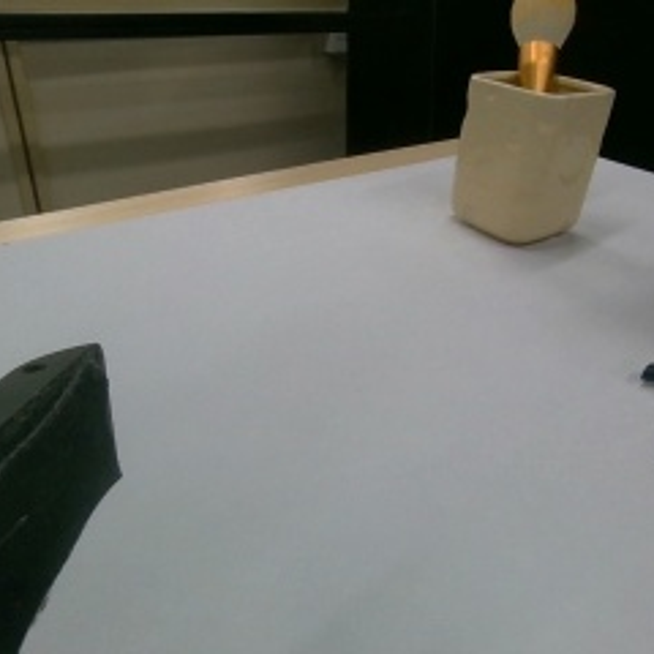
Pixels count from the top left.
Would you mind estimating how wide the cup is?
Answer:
About 0.098m.
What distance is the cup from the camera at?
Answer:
About 0.400m.
